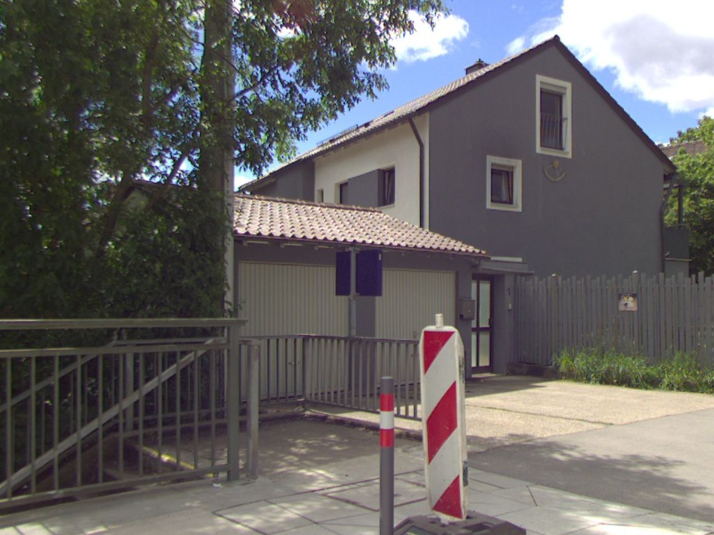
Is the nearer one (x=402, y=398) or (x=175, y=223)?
(x=402, y=398)

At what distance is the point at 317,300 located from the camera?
11671 millimetres

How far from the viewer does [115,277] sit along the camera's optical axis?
7.37m

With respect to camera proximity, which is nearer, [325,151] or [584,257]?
[584,257]

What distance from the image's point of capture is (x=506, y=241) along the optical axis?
1834 centimetres

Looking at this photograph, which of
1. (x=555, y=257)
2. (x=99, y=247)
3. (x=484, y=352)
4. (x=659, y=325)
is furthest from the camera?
(x=555, y=257)

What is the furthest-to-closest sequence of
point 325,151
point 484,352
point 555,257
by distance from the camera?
1. point 325,151
2. point 555,257
3. point 484,352

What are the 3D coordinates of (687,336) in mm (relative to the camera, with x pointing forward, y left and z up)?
(11907, -5913, -1188)

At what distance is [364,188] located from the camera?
66.3 feet

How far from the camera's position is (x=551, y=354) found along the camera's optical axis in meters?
14.2

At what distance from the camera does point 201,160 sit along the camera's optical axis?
877 cm

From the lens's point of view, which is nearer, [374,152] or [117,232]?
[117,232]

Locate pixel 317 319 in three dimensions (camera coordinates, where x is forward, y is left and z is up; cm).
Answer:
(1164, 65, -85)

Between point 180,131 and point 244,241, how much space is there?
177 centimetres

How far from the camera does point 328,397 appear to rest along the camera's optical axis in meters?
8.16

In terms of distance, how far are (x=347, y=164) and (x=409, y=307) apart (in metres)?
9.16

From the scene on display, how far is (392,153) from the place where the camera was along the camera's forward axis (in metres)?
18.9

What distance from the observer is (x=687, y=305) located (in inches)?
467

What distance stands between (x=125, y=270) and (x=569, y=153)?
595 inches

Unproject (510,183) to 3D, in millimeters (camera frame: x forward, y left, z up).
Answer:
(18970, -4289, 2241)

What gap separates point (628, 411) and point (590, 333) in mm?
4564

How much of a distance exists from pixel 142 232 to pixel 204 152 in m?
1.17

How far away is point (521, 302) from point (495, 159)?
16.8ft
